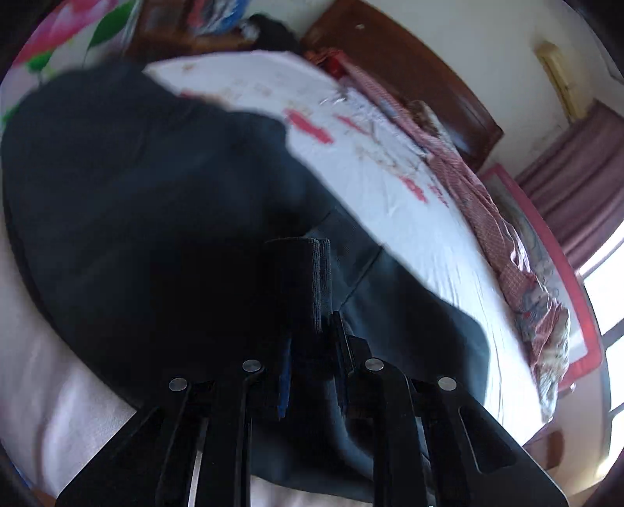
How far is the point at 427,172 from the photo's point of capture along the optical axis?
0.812 metres

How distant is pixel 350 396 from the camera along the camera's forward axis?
67 mm

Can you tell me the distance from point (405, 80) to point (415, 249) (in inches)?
67.64

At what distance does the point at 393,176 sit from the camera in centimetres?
48.6

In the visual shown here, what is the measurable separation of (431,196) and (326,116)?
1.203 ft

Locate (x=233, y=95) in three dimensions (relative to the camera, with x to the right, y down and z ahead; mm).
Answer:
(-126, -266, 306)

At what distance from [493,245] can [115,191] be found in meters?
0.923

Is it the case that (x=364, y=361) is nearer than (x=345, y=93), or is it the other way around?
(x=364, y=361)

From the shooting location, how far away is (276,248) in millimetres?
118

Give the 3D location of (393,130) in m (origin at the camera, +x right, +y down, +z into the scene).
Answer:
(0.344, -0.547, 0.860)

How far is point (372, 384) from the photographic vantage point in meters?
0.070

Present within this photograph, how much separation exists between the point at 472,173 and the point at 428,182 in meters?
0.426

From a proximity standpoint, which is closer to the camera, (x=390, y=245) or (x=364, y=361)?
(x=364, y=361)

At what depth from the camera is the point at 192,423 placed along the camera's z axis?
5.2 cm

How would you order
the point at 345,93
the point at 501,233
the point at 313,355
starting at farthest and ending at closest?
1. the point at 345,93
2. the point at 501,233
3. the point at 313,355

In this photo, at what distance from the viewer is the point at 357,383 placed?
2.81 inches

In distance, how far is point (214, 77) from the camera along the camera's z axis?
318 millimetres

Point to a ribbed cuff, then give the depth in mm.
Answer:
(300,281), 115 mm
